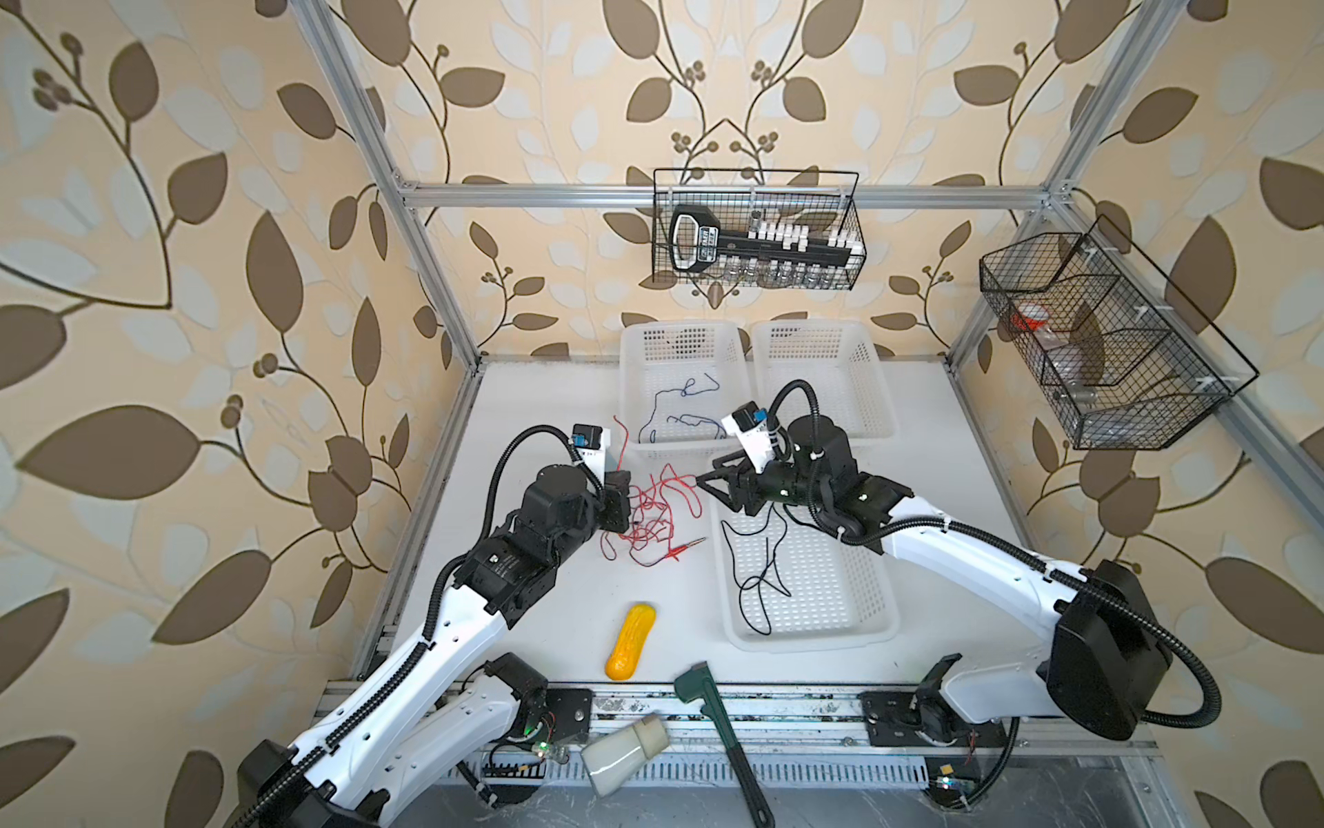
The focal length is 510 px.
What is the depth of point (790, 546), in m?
0.926
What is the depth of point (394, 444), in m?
0.959
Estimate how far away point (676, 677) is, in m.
0.779
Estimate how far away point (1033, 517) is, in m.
1.003
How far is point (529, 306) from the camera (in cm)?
114.2
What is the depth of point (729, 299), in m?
1.128
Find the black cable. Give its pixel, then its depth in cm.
(769, 557), 90.6 cm
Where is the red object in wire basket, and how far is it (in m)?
(1034, 316), 0.817 m
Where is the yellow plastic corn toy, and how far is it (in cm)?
(637, 628), 80.3 cm
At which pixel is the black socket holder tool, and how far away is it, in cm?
(696, 239), 85.1 cm
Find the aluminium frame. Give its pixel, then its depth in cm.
(585, 714), 75.2 cm
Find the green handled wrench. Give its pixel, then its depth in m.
(697, 682), 0.775 m
